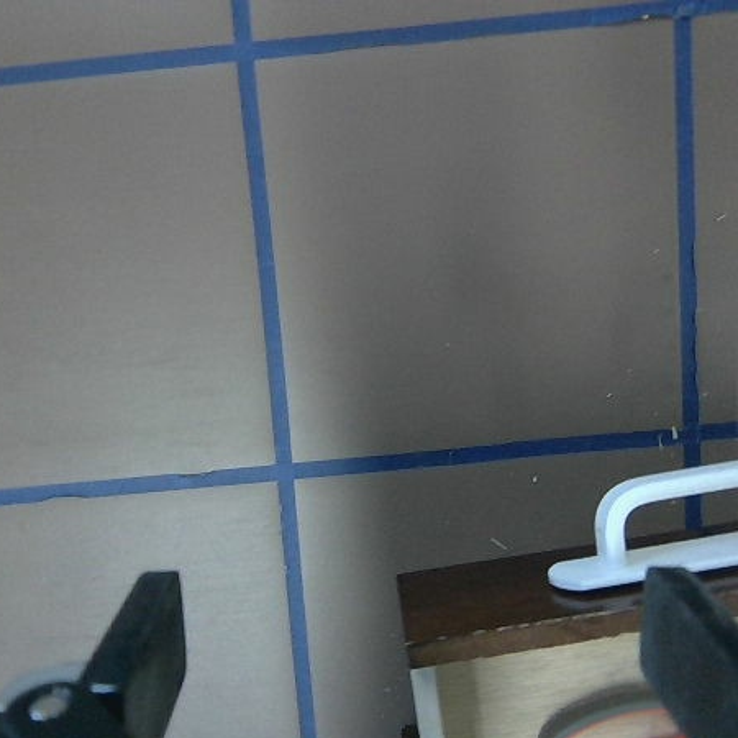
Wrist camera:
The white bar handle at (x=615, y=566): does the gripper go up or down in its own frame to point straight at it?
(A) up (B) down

(B) down

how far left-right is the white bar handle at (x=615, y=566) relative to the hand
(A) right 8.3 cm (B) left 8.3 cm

(A) right 8.3 cm

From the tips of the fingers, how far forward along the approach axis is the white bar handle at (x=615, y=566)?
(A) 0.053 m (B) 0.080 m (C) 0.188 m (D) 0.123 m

(D) 0.123 m

